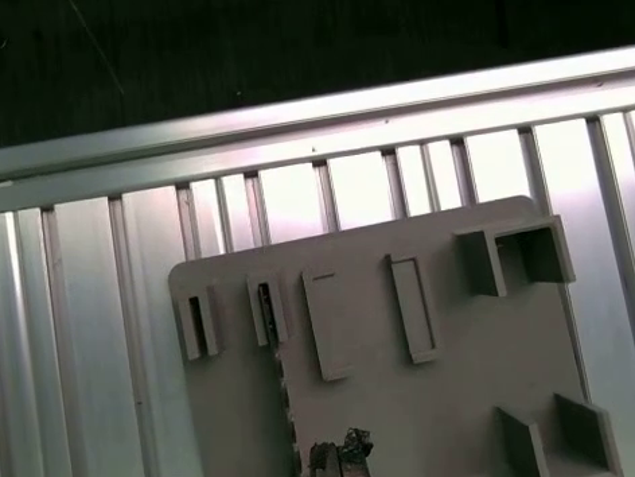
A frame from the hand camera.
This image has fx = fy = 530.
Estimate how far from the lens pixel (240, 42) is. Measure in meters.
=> 1.108 m
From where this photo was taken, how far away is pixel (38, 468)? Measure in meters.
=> 0.288 m
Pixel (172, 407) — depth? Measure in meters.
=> 0.293 m
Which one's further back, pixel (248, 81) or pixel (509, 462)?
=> pixel (248, 81)
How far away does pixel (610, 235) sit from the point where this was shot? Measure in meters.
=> 0.315 m
